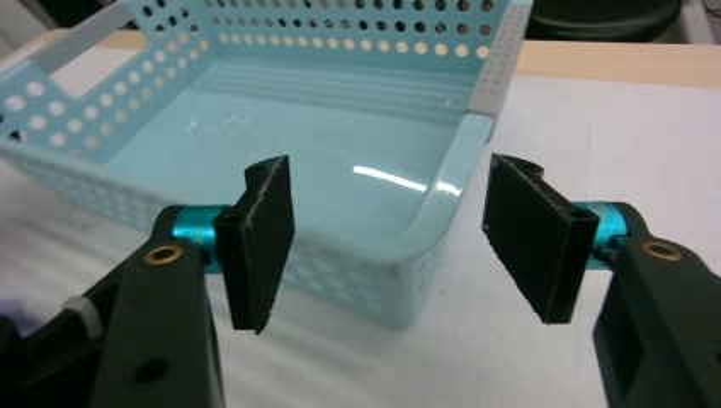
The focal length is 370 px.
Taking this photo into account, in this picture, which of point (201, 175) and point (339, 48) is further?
point (339, 48)

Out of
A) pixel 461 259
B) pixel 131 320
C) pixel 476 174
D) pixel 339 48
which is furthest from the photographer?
pixel 339 48

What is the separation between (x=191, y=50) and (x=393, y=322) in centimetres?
31.2

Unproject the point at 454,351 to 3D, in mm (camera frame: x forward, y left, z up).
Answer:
(159, -41, -64)

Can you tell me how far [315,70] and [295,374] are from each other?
0.818 feet

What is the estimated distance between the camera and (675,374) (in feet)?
0.17

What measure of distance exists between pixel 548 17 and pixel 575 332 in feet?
2.56

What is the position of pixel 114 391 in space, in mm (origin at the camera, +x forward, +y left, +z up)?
(46, 30, -23)

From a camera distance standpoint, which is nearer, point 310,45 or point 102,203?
point 102,203

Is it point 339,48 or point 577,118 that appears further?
point 339,48

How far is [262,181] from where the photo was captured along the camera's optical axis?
9.3 cm

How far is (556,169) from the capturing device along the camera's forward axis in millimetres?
210

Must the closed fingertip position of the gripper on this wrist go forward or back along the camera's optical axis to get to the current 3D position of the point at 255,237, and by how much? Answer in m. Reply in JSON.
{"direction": "back", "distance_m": 0.033}

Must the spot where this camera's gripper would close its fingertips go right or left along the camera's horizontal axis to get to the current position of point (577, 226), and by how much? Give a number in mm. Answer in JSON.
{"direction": "right", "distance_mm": 34}

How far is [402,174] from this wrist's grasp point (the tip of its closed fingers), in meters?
0.12

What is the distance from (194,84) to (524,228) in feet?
1.13

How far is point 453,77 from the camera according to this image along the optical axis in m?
0.28

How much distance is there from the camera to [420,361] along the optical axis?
0.16m

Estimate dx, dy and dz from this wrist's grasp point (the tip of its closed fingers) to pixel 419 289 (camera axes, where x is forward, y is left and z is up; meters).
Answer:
(0.052, -0.017, -0.032)

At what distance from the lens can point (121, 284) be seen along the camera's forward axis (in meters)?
0.06

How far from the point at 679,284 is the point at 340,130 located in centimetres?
22.5

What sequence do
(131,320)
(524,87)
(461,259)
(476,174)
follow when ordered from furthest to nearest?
1. (524,87)
2. (476,174)
3. (461,259)
4. (131,320)

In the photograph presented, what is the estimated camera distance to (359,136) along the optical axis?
258 mm

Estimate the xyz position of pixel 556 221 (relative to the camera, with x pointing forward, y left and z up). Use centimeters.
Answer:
(7.6, -4.1, -0.4)

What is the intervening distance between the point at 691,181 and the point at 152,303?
24.4 cm

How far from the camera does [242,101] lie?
31.4 centimetres

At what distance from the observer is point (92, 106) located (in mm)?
280
